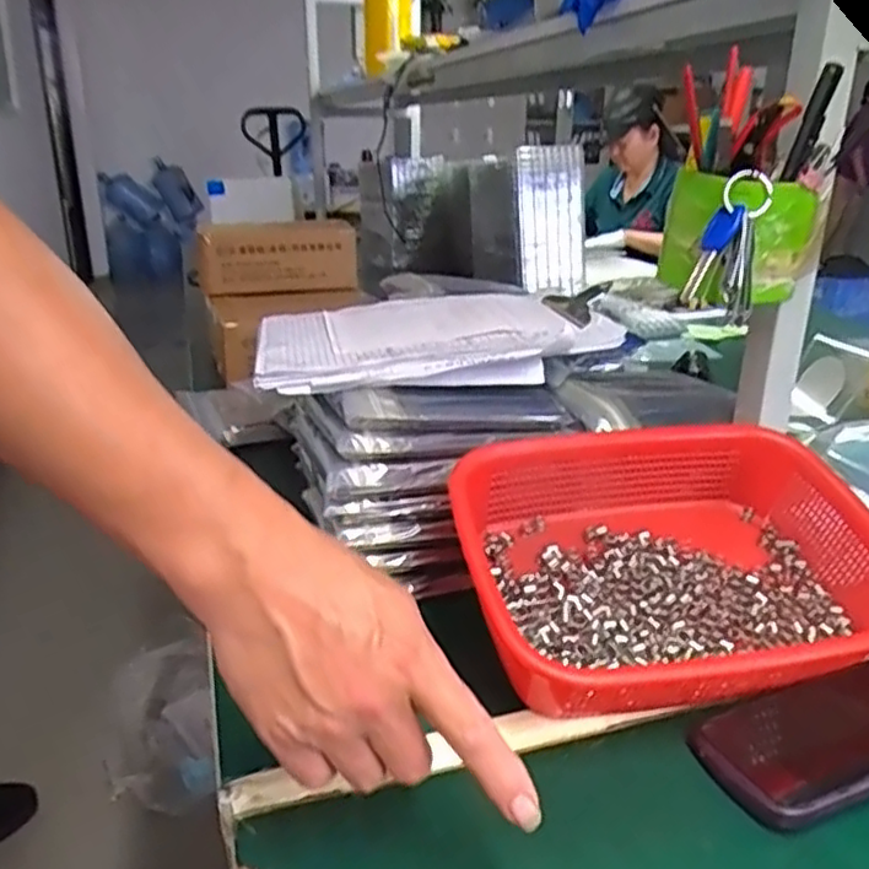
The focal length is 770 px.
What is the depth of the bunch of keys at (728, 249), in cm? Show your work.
Opposite edges: (749, 169), (700, 307)
True size ≈ 9.5 cm
Size in pixels = √((749 − 700)² + (307 − 169)²) = 146 px
Depth = focal length × true size / size in pixels = 770 × 9.5 / 146 = 50.1 cm
